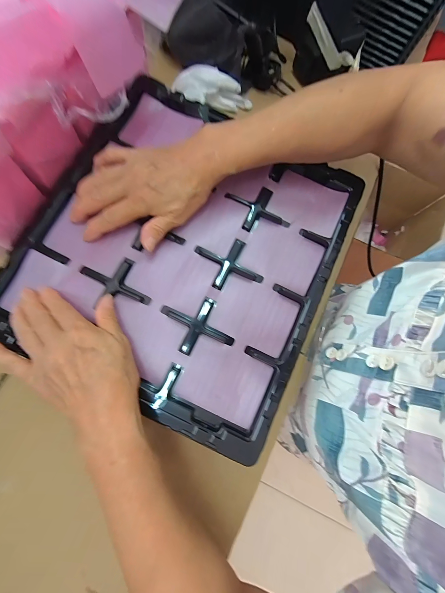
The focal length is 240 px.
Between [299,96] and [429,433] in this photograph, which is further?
[299,96]

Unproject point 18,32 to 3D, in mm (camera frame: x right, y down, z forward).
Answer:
(-154, -199, 187)

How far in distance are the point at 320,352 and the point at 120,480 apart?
23.3 cm

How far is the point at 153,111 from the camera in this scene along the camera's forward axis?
32.5 centimetres

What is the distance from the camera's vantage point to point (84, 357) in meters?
0.210

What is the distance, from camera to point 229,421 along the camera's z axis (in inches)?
9.83

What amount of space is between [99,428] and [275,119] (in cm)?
33.2

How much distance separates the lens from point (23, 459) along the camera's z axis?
0.826ft

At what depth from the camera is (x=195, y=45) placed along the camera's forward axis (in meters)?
0.364

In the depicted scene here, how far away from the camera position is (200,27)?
0.350 metres

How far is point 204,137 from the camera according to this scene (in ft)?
0.836

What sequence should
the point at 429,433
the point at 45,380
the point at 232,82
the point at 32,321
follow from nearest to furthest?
the point at 429,433 < the point at 45,380 < the point at 32,321 < the point at 232,82

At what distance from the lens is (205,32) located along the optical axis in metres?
0.353

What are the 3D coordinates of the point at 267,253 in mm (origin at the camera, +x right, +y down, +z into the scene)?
(56, -52, 295)

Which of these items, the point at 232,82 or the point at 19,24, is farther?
the point at 232,82

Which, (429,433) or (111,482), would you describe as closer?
(429,433)

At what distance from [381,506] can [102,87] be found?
0.424 meters

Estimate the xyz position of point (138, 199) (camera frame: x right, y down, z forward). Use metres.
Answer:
(-0.090, -0.103, 0.257)

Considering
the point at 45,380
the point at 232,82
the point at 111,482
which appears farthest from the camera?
the point at 232,82

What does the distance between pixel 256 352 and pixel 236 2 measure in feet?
1.783

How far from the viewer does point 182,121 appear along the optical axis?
0.326 meters

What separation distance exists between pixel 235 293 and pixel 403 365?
17.1cm

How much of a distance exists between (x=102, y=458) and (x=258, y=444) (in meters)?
0.143
